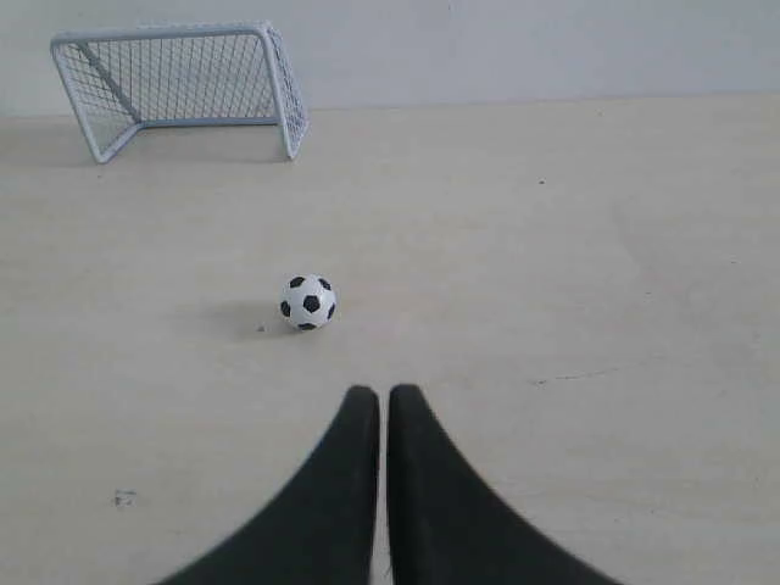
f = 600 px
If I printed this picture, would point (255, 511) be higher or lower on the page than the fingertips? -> lower
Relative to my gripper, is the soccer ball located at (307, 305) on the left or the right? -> left
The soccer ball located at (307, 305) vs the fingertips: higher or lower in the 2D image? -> higher
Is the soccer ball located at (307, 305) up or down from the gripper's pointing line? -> down
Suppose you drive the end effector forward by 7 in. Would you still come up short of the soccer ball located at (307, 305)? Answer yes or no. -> yes
